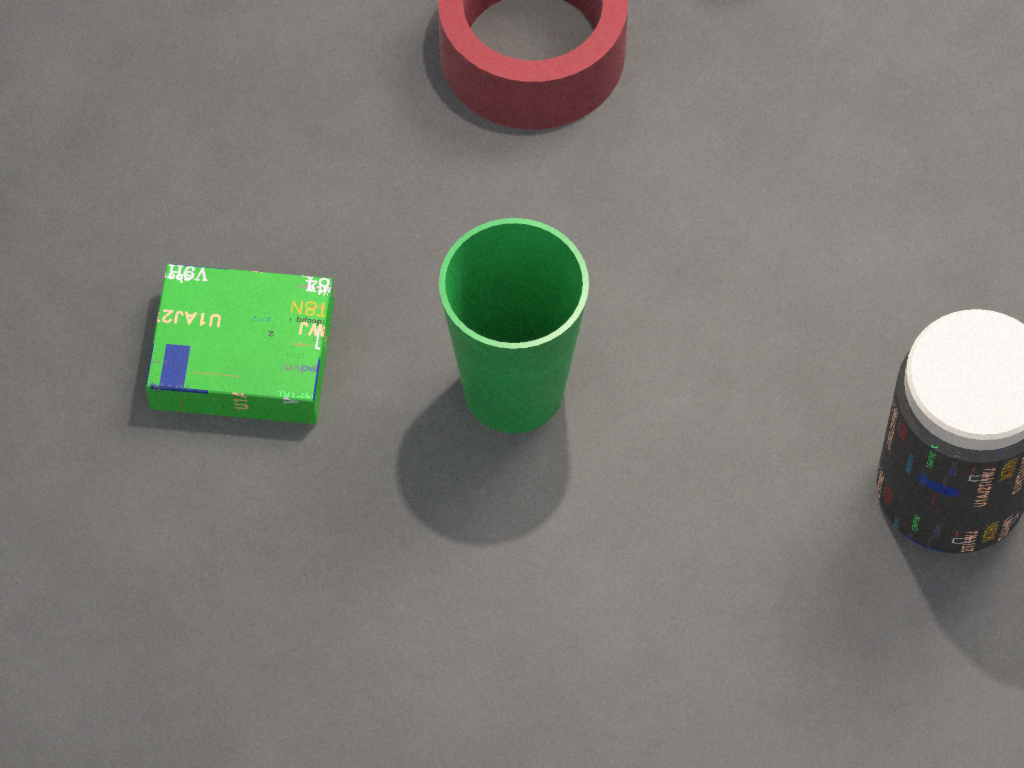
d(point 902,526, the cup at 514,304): 0.2 metres
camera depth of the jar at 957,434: 1.6 metres
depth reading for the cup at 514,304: 1.7 metres
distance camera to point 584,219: 1.8 metres
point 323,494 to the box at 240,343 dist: 0.1 metres
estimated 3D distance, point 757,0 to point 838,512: 0.3 metres
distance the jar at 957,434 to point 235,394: 0.4 metres
